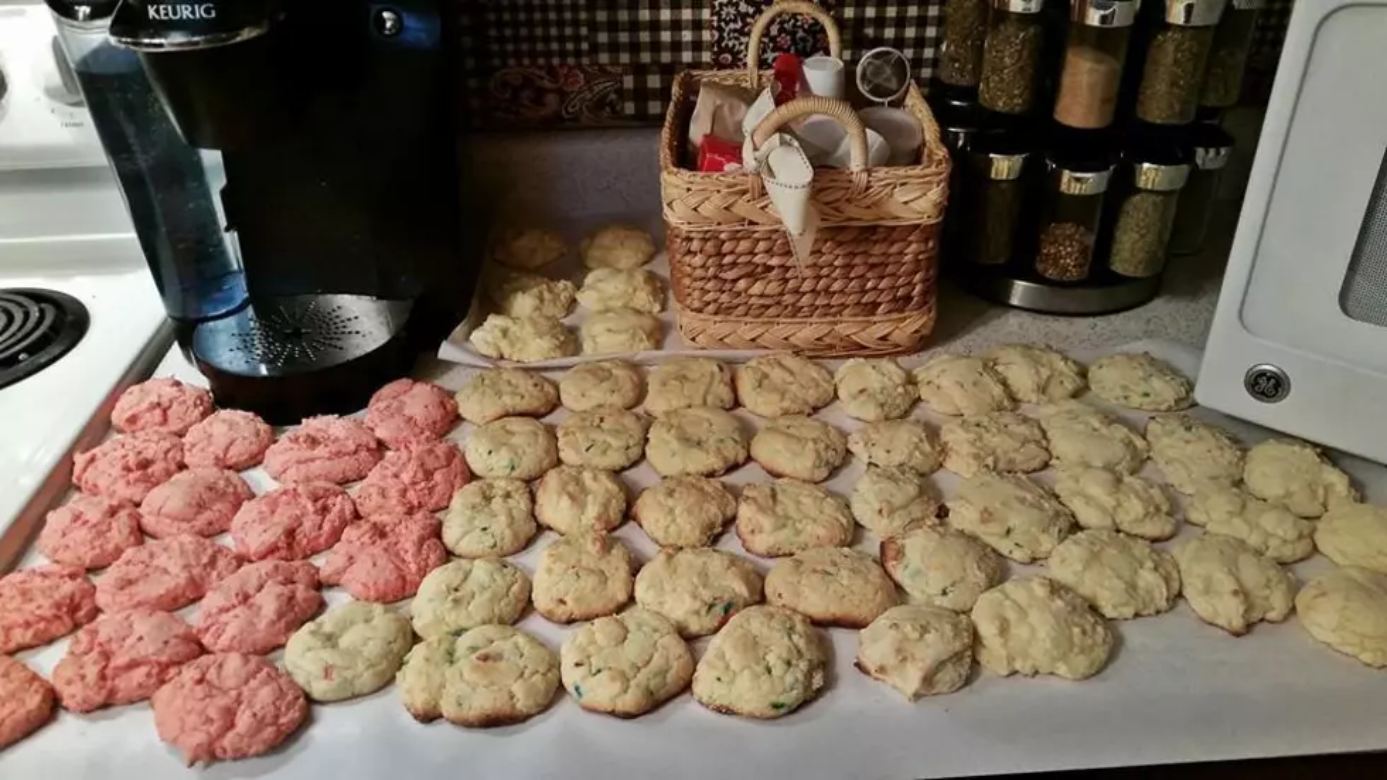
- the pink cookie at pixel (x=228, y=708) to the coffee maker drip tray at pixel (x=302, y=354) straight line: 257 millimeters.
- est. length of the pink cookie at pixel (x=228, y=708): 77 millimeters.
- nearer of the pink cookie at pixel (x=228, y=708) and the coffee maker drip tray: The pink cookie.
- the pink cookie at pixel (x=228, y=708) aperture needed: 53 millimeters.
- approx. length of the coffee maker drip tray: 130 millimeters.
